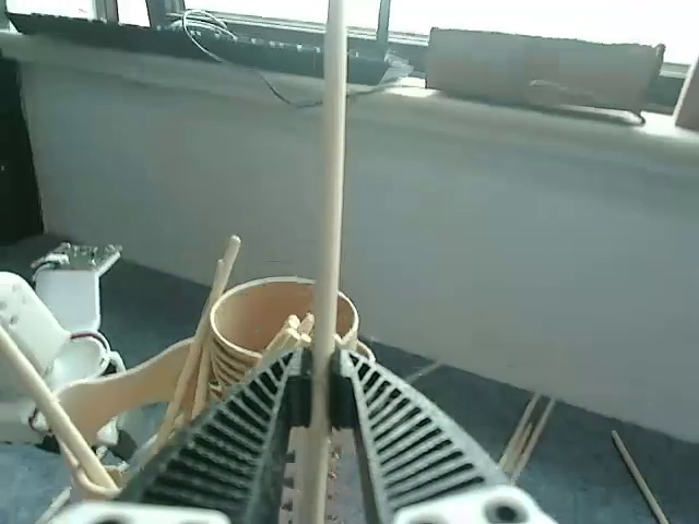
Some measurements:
In the real world, the longest dimension of the long brown box is about 18 cm.
